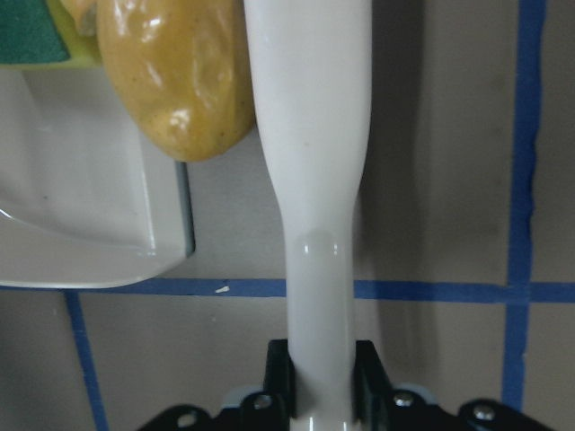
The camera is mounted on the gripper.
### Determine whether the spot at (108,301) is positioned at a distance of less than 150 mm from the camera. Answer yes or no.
no

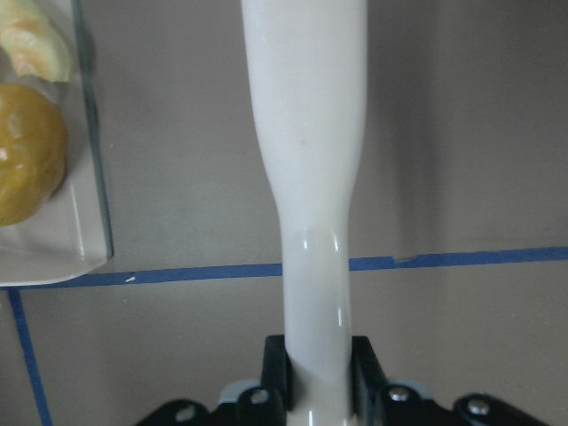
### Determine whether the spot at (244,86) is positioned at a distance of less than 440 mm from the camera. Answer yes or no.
yes

